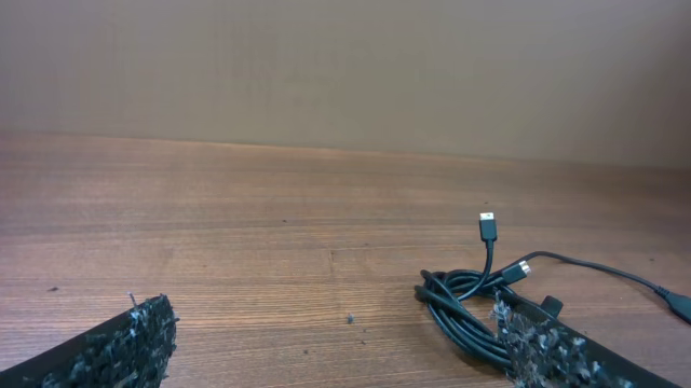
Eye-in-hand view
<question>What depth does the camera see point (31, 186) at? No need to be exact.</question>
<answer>About 0.42 m.</answer>
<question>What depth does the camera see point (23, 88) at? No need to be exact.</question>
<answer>About 0.51 m.</answer>
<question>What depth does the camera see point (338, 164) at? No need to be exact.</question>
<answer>About 0.58 m.</answer>
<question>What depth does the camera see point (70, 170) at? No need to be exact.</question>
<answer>About 0.46 m.</answer>
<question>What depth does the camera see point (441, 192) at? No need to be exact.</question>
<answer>About 0.55 m.</answer>
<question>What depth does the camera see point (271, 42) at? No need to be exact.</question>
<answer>About 0.54 m.</answer>
